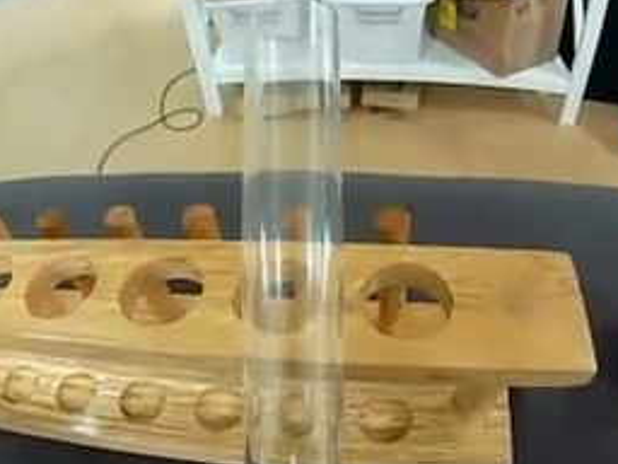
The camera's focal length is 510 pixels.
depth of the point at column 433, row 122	1493 mm
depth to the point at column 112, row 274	127 mm
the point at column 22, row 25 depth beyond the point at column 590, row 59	1195 mm
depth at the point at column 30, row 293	127 mm
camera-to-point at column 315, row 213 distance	108 mm
